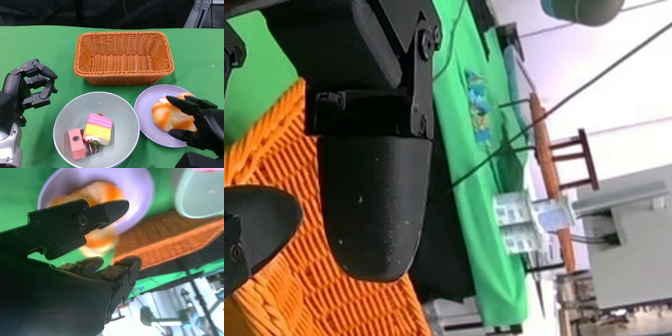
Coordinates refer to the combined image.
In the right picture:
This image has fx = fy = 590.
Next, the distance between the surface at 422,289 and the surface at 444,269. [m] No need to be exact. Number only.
0.06
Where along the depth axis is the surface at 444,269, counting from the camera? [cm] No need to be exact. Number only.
98
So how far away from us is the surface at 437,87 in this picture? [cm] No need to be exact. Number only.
88
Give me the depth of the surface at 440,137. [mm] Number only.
903
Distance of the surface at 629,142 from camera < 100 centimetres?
no
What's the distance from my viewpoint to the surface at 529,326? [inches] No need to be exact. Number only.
51
